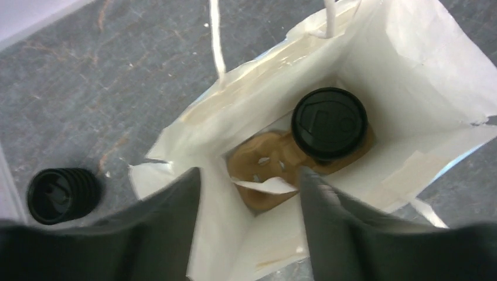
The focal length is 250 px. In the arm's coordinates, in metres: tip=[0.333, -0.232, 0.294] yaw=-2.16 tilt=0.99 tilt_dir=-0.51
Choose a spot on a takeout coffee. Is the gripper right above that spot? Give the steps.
Takeout coffee: at (329, 123)
Spot straight below the gripper: (271, 168)
Offset right in the image ≈ 0.073 m
Offset up in the image ≈ 0.053 m
Image right, in the arm's axes = (cos(yaw), sin(yaw)) = (cos(-2.16), sin(-2.16)) = (-0.556, -0.831)
Image up, in the arm's axes = (-sin(yaw), cos(yaw)) = (0.831, -0.556)
Move = offset right × image right + offset up × image up = 0.073 × (-0.556, -0.831) + 0.053 × (0.831, -0.556) = (0.003, -0.090) m
Target = tip + move = (0.333, -0.232) + (0.003, -0.090) = (0.336, -0.322) m
Distance to move = √(0.003² + (-0.090)²) = 0.090 m
Lined up (within 0.02 m)? 0.090 ≥ 0.02, so no
